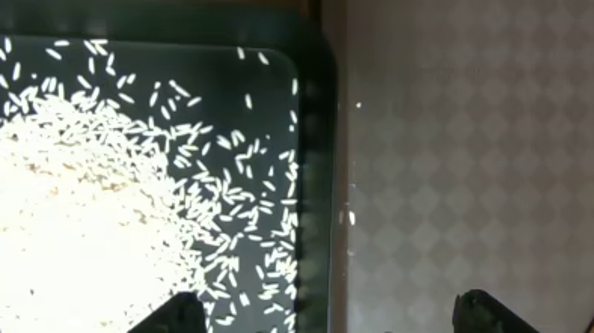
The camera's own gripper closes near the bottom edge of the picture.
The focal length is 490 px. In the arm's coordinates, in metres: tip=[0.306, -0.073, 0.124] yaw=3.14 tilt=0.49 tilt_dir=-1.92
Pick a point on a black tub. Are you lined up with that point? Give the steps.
Black tub: pixel (311, 174)
Going straight down, the gripper lands at: (272, 217)
Gap right in the image ≈ 0.017 m
Gap up in the image ≈ 0.020 m
Image right, in the arm's axes = (cos(yaw), sin(yaw)) = (cos(3.14), sin(3.14)) = (-1.000, 0.002)
Image up, in the arm's axes = (-sin(yaw), cos(yaw)) = (-0.002, -1.000)
Move = gap right × image right + gap up × image up = 0.017 × (-1.000, 0.002) + 0.020 × (-0.002, -1.000) = (-0.017, -0.020) m
Goal = tip + move = (0.306, -0.073) + (-0.017, -0.020) = (0.289, -0.093) m
Length of the move = √((-0.017)² + (-0.020)²) = 0.026 m
Lined up (within 0.02 m)? 0.026 ≥ 0.02, so no
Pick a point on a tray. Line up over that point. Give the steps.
Tray: pixel (314, 219)
Going straight down, the gripper lands at: (272, 217)
Gap right in the image ≈ 0.019 m
Gap up in the image ≈ -0.001 m
Image right, in the arm's axes = (cos(yaw), sin(yaw)) = (cos(3.14), sin(3.14)) = (-1.000, 0.002)
Image up, in the arm's axes = (-sin(yaw), cos(yaw)) = (-0.002, -1.000)
Move = gap right × image right + gap up × image up = 0.019 × (-1.000, 0.002) + (-0.001) × (-0.002, -1.000) = (-0.019, 0.001) m
Goal = tip + move = (0.306, -0.073) + (-0.019, 0.001) = (0.287, -0.072) m
Length of the move = √((-0.019)² + 0.001²) = 0.019 m
Already lined up (within 0.02 m)? 0.019 < 0.02, so yes
